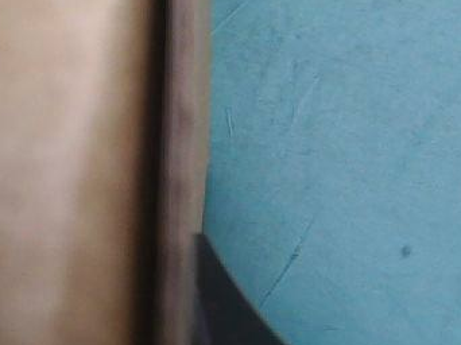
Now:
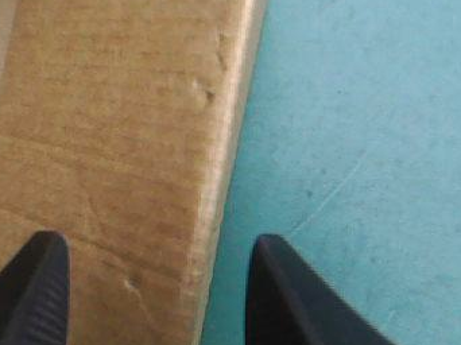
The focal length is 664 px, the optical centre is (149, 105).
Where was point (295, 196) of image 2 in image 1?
out of view
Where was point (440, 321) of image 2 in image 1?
[360, 82]
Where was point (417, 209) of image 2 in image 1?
out of view
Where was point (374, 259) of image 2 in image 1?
[299, 35]
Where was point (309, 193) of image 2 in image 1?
out of view
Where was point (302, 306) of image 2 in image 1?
on the gripper
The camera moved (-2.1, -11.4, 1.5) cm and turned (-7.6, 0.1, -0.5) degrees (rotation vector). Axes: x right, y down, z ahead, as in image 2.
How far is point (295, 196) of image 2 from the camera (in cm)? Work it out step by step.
In image 1: out of view, so can't triangulate
Depth by eye ≈ 24.3 cm
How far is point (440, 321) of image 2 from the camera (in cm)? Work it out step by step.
In image 1: (360, 82)
Lens distortion: small
With the camera's turn undone = (360, 82) rotated by (7.6, -0.1, 0.5) degrees = (362, -5)
Shift in y = -5 - 321 = -326 px
Pixels from centre = -5 - 105 = -110 px
Depth = (focal length * move down - pixels from centre * move ahead) / shift = (664 * (-11.4) - (-110) * 1.5) / (-326) = (-7569.6 - (-165)) / (-326) = -7404.6 / (-326) = 22.7 cm
